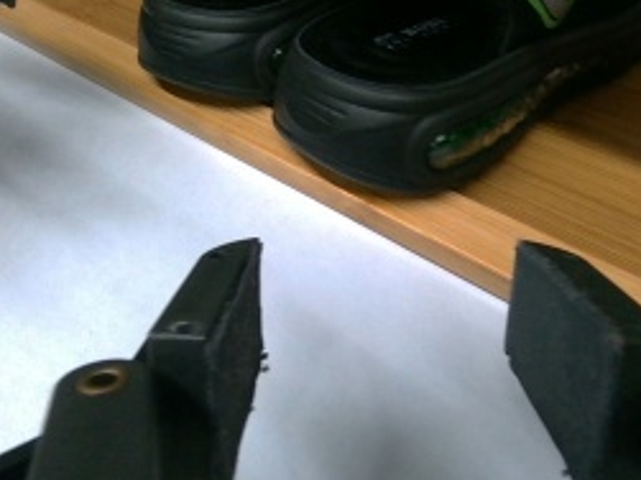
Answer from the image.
Input: What is the Euclidean distance between the point seen at (404, 37) and the point at (88, 407) (cm)? Tell me briefly.
Output: Looks like 14.4 centimetres.
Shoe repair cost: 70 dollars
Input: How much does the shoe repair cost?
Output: The shoe repair costs 70 dollars.
Input: From the camera, how far is the point at (277, 458) (cm)? Tell me briefly.
Output: Roughly 12.8 centimetres.
Input: Please tell me the depth of the point seen at (404, 37) as seen from the camera. (in cm) Answer in a sentence.
Output: The point seen at (404, 37) sits about 16.9 centimetres away.
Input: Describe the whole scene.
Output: A pair of black shoes sits on a wooden surface, with their heels toward the camera. In front of the wood is a plain white surface. Two black gripper jaws reach in from the bottom of the view, open and holding nothing between them.
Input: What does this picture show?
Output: It shows an open black gripper over a white surface, next to black footwear resting on a wooden board.
Input: Say whether the point at (105, 223) is located less than 10 centimetres from the camera that shot this. Yes or no?
Output: No.
